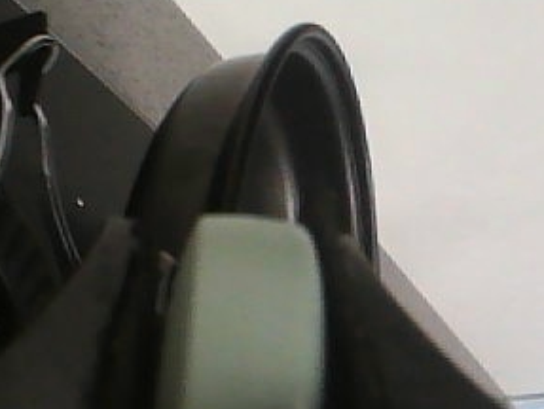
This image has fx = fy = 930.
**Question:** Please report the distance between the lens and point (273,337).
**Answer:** 0.097 meters.

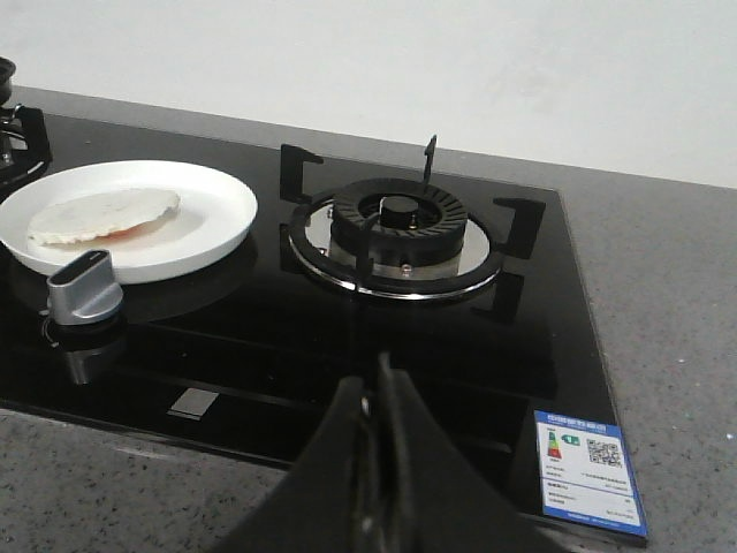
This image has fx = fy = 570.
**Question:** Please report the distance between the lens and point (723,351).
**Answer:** 0.393 meters.

